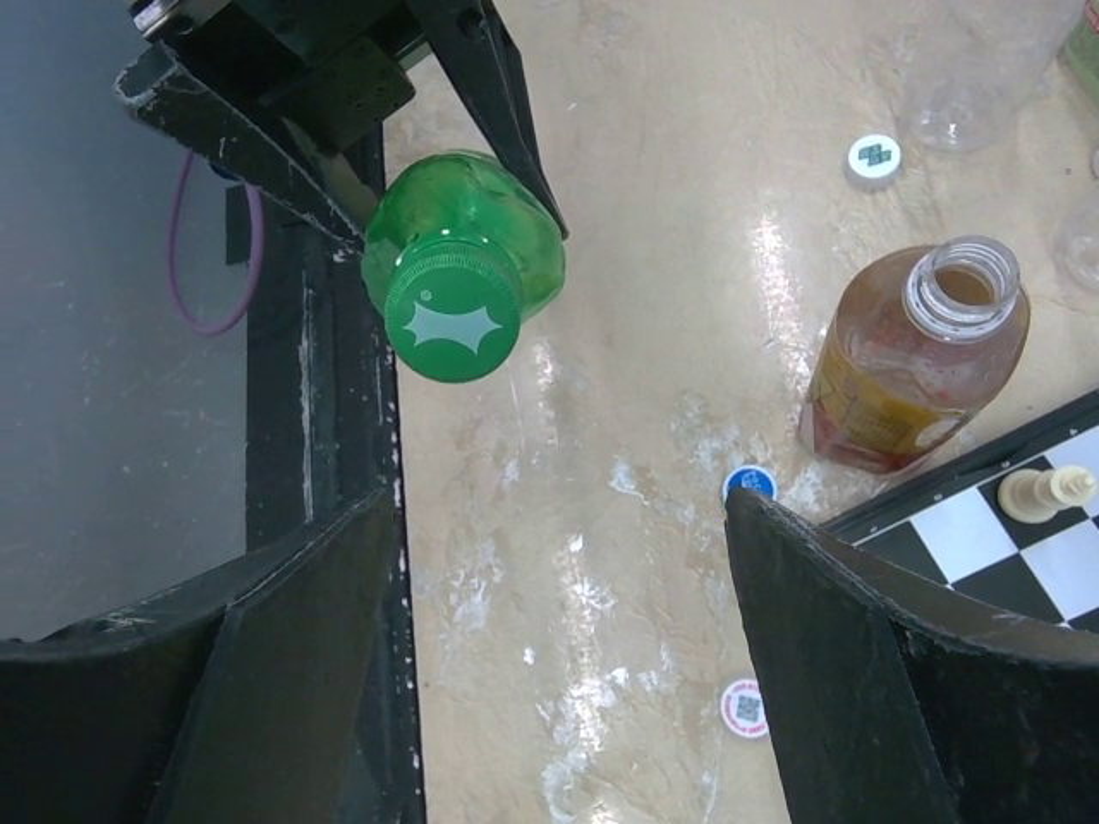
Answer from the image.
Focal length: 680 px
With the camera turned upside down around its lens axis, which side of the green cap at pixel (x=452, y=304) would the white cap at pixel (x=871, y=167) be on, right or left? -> left
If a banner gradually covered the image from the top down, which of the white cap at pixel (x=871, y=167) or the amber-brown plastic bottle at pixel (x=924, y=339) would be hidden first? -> the white cap
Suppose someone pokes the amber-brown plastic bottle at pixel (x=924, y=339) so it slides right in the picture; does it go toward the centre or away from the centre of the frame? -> away from the centre
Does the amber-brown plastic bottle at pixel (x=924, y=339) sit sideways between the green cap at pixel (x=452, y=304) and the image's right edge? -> yes
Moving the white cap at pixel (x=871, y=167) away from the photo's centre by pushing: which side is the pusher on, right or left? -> left
